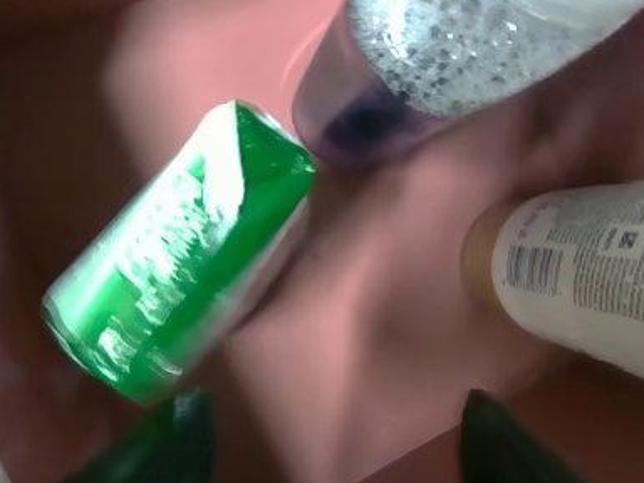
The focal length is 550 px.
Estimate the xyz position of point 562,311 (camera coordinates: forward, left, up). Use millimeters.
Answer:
(147, -65, -19)

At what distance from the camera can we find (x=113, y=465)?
0.070 meters

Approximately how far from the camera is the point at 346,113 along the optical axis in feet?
0.449

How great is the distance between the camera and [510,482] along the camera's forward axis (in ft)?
0.219

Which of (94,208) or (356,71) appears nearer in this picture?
(356,71)

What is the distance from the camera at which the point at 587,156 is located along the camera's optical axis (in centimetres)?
19.8

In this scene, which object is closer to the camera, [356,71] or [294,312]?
[356,71]

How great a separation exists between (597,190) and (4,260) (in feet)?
0.570

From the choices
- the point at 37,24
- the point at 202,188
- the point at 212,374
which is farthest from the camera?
the point at 212,374

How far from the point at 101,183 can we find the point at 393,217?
0.337 feet

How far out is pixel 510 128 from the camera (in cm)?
21.0

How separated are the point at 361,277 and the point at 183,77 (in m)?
0.094

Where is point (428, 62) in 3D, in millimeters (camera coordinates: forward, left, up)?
(100, -20, 33)

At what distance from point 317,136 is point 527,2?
0.089m

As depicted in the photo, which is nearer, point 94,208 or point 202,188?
point 202,188

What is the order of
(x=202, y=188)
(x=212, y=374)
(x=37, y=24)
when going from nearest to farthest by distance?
1. (x=202, y=188)
2. (x=37, y=24)
3. (x=212, y=374)

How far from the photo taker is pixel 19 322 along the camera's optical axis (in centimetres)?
14.7

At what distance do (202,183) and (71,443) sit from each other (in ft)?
0.280

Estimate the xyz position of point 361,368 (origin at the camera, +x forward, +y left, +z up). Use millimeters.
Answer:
(200, -14, -46)

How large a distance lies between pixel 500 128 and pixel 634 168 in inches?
2.00

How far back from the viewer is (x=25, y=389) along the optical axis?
0.438ft

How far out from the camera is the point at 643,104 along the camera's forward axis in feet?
0.534

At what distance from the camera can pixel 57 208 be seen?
0.179 m
